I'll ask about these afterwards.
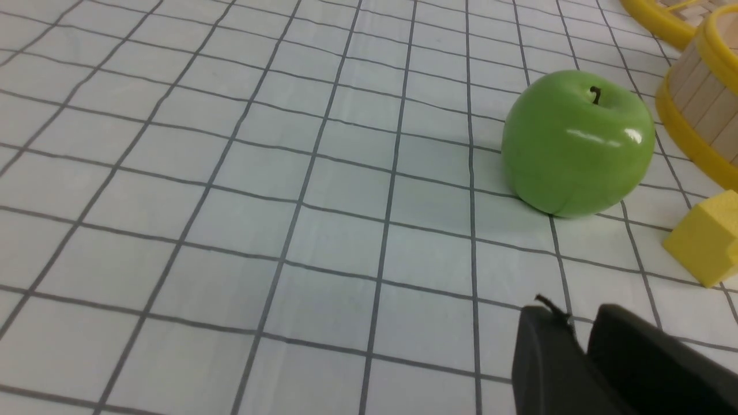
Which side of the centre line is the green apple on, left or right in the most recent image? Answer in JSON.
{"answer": "right"}
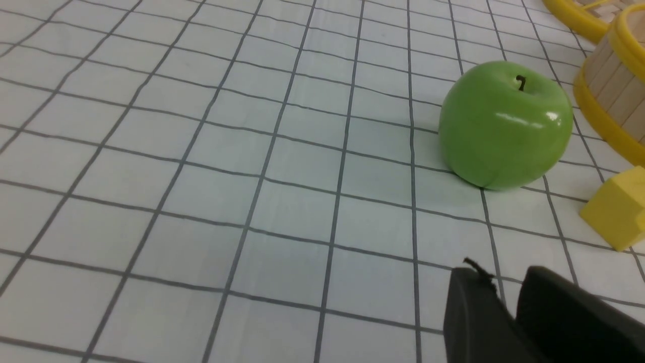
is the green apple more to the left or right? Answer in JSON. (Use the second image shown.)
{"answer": "right"}
